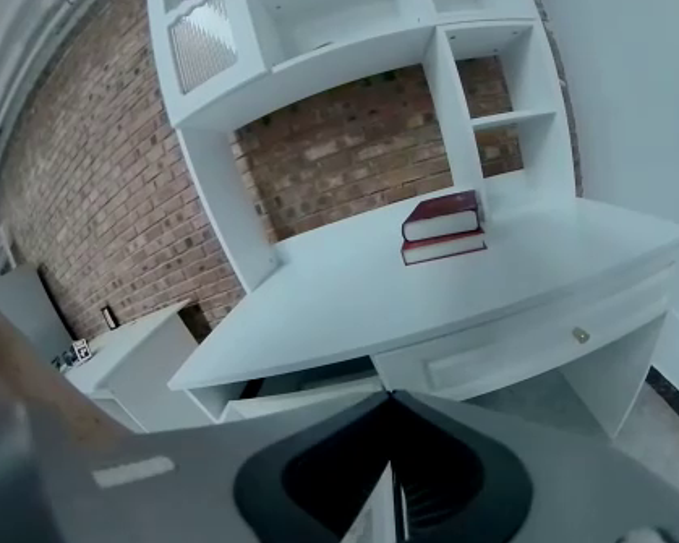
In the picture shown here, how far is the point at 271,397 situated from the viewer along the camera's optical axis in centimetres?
46.4

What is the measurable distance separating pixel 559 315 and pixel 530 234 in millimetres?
215

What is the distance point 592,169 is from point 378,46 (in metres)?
0.87

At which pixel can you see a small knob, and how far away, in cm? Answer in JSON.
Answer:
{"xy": [579, 336], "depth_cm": 24.9}

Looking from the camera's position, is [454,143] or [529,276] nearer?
[529,276]

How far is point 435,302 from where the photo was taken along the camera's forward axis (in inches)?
13.19

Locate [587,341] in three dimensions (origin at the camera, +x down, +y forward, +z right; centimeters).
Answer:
(10.7, 24.0, 35.8)

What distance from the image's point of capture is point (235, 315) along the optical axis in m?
0.61

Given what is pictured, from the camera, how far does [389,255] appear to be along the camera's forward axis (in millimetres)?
573

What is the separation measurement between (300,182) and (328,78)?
371 millimetres

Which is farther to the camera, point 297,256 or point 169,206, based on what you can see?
point 169,206

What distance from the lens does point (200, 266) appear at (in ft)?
3.59

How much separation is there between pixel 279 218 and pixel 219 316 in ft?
1.97

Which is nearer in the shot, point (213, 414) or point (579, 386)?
point (213, 414)

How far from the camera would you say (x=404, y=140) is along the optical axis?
77.5 centimetres

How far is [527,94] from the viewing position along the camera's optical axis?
483mm

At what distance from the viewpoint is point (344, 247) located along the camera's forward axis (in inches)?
31.17

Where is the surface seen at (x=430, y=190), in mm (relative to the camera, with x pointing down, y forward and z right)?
(-301, 829, 324)

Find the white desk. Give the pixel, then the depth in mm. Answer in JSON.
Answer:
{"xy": [404, 287], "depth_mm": 410}
